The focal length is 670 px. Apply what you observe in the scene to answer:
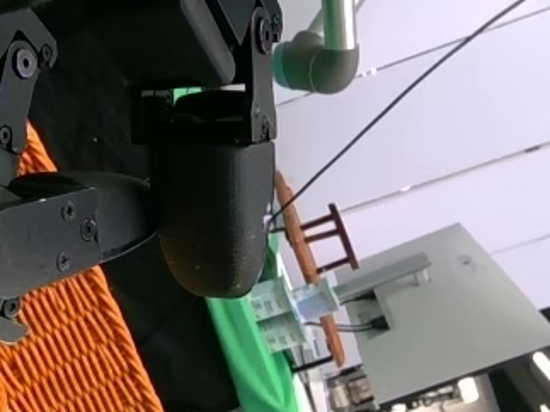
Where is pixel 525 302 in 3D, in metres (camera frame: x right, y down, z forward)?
(0.489, 0.186, 1.419)

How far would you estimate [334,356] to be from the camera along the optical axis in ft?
3.839

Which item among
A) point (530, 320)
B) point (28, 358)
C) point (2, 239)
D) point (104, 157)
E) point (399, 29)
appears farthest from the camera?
point (399, 29)

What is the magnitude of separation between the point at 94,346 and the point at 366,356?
1.114 metres

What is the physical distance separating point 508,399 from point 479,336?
4425mm

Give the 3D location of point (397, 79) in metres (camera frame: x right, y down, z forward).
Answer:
(0.386, -0.406, 2.163)

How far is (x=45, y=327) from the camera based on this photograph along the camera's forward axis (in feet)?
1.381

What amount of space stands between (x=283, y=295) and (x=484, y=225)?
4.675 feet

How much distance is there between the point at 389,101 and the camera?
2.187 m

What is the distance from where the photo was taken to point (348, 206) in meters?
2.215

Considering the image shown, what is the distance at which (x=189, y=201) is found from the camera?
0.468 feet

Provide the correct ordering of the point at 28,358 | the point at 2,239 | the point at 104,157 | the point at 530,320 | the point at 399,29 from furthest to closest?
1. the point at 399,29
2. the point at 530,320
3. the point at 104,157
4. the point at 28,358
5. the point at 2,239

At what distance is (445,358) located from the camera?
136.8 cm

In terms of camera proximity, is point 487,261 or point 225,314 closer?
point 225,314

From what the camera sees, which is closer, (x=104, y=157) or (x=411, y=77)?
(x=104, y=157)

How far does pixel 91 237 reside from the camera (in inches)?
4.83

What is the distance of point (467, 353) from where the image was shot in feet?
4.429

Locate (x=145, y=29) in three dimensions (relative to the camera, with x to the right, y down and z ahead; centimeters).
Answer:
(-2.3, -3.2, 11.7)

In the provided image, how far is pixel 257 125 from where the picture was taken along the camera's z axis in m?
0.140

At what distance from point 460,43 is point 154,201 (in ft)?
6.967

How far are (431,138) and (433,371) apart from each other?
38.69 inches

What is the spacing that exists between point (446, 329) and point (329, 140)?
910 mm

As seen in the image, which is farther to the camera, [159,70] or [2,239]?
[159,70]
